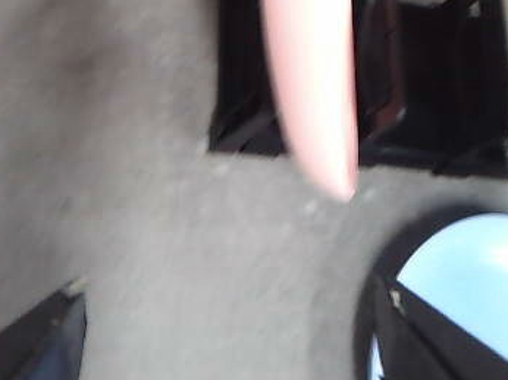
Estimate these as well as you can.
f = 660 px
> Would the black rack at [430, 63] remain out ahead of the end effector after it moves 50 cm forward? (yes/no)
No.
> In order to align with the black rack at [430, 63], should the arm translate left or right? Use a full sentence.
Relative to my fingers, the black rack at [430, 63] is on my right.
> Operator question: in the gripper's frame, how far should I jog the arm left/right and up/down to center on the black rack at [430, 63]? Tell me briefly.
Move 13.1 cm right and 3.7 cm down.
